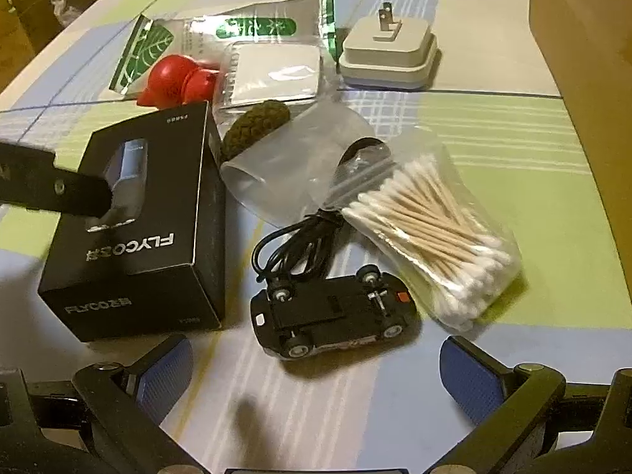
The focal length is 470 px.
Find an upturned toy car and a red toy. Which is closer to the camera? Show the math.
Upturned toy car: at (332, 313), depth ≈ 18.1 cm
Red toy: at (177, 81), depth ≈ 31.2 cm
Comparison: 18.1 < 31.2
Closer to the camera: upturned toy car
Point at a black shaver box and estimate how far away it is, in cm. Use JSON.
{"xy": [144, 249], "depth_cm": 18.6}
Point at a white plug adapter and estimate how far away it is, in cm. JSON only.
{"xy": [389, 52], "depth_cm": 29.2}
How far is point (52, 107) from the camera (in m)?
0.401
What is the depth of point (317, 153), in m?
0.242
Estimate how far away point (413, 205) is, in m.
0.204
